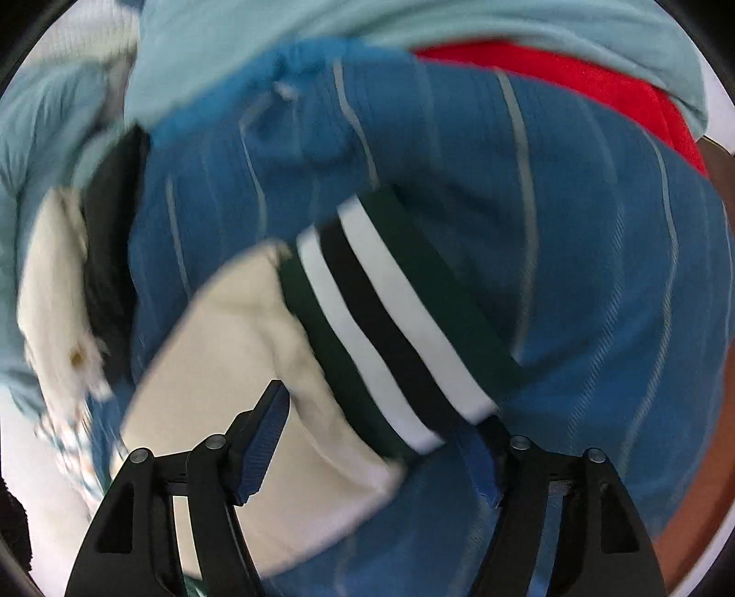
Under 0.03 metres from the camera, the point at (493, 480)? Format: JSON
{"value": false}
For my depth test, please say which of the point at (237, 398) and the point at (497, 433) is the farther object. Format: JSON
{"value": "point at (237, 398)"}
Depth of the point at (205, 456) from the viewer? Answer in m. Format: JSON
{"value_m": 0.063}
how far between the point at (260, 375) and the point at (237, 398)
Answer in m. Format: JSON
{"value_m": 0.022}
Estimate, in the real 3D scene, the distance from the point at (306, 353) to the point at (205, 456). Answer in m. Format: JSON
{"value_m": 0.061}
